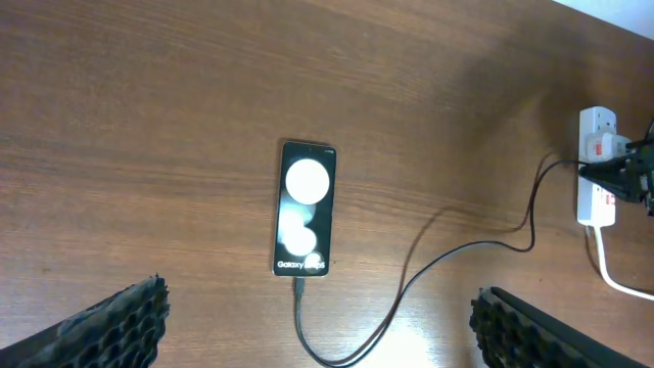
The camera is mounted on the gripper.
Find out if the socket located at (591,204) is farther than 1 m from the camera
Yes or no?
no
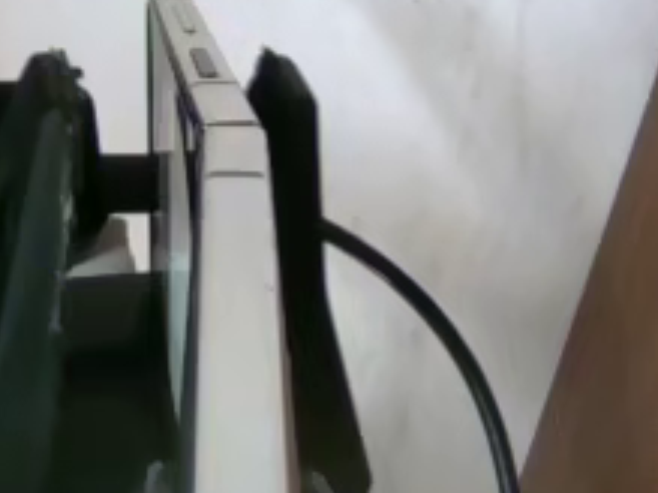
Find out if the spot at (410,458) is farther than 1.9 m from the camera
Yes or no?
no
